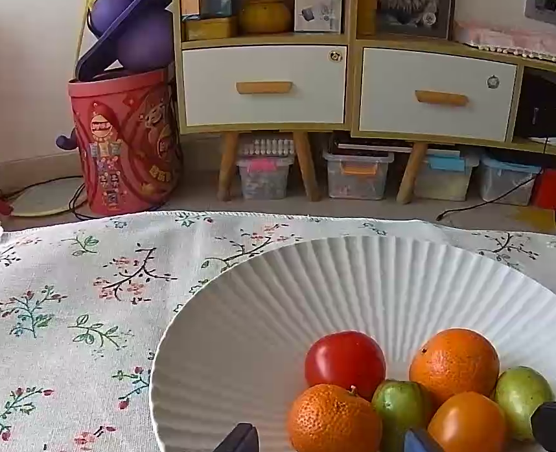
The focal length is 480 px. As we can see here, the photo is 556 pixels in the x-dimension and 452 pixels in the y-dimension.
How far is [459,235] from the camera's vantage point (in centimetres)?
36.0

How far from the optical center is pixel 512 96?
1019 mm

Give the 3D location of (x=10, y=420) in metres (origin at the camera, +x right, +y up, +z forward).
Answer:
(-0.140, -0.090, 0.205)

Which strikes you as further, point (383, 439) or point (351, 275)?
point (351, 275)

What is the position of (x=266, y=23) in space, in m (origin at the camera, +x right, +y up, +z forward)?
(-0.037, 0.492, 1.100)

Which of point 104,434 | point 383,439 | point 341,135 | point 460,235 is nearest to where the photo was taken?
point 383,439

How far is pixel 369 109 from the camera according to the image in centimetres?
106.5

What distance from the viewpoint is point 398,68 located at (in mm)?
1012

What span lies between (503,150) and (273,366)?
1126mm

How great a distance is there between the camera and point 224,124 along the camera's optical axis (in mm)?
1095

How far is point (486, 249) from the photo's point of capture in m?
0.35

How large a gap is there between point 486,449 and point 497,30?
1.19 meters

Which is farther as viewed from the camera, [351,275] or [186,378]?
[351,275]

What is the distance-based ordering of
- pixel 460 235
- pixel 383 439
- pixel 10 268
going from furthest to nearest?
pixel 460 235 > pixel 10 268 > pixel 383 439

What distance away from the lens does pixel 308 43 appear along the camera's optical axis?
100.4cm

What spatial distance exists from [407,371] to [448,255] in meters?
0.08

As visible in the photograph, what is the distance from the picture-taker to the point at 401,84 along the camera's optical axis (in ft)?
3.38

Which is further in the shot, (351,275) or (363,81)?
(363,81)

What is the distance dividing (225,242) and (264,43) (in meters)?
0.78

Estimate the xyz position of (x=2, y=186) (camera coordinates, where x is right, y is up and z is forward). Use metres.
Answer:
(-0.916, 0.174, 1.430)

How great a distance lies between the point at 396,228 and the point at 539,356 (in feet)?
0.61

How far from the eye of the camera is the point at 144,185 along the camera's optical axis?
46.33 inches

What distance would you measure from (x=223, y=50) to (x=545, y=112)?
30.85 inches
